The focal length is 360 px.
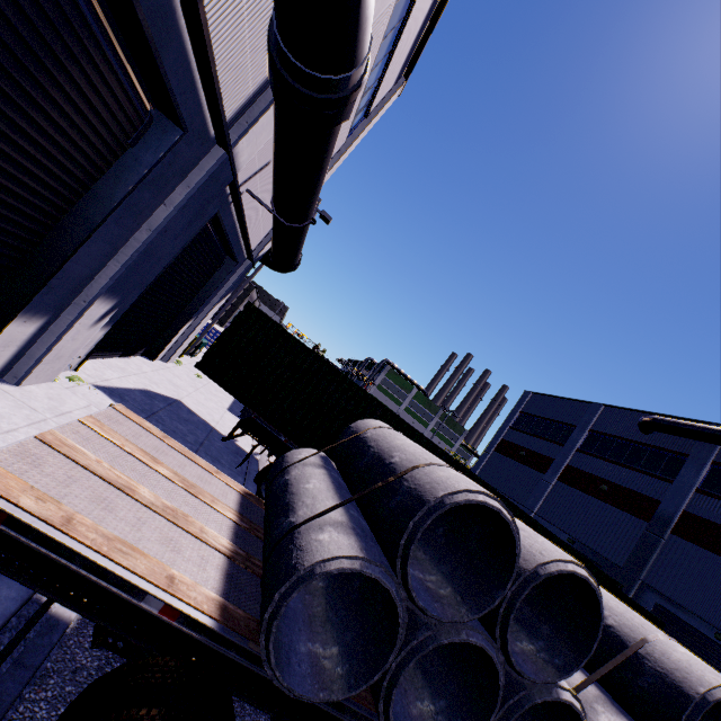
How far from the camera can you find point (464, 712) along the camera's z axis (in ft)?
8.07

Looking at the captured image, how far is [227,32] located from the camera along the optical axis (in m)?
4.35

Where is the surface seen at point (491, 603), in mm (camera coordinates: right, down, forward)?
(841, 1556, 2311)

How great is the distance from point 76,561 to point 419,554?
90.5 inches

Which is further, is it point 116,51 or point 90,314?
point 90,314

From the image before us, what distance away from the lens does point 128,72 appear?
4.02 metres

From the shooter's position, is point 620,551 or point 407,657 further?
point 620,551

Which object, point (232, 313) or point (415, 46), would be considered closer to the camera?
point (415, 46)

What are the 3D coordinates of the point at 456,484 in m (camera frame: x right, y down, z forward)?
(0.62, 0.81, 2.34)

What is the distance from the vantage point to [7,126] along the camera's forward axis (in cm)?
325

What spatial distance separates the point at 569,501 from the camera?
25328 millimetres

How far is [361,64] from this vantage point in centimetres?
405

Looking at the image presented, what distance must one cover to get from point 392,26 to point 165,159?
8.76 meters

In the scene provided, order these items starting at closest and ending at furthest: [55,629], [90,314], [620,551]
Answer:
[55,629] < [90,314] < [620,551]

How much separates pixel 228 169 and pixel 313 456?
5420mm

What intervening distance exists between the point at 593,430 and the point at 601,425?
2.26 ft

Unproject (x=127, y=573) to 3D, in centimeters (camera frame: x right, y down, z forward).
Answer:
(-126, 116, 195)

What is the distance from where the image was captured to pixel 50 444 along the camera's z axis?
241 cm

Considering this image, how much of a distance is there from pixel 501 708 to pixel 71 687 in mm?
3245

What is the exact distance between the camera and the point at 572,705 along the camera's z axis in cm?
248

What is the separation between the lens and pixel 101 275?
5.63m

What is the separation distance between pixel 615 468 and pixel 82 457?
29666 millimetres

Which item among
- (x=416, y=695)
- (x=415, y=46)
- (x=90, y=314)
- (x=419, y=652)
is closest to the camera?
(x=419, y=652)
